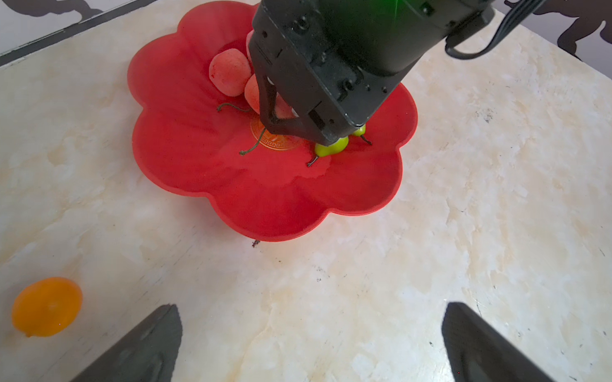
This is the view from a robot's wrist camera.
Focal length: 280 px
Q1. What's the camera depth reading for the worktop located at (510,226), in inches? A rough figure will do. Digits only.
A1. 11

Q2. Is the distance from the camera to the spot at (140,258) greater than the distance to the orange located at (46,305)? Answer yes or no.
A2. Yes

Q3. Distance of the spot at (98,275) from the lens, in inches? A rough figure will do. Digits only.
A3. 8

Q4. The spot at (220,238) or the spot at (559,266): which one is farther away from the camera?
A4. spot at (559,266)

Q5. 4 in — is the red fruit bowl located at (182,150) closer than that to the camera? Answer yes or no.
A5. No

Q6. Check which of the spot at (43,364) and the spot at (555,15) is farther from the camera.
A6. spot at (555,15)

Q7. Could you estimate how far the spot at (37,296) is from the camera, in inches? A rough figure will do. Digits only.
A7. 7

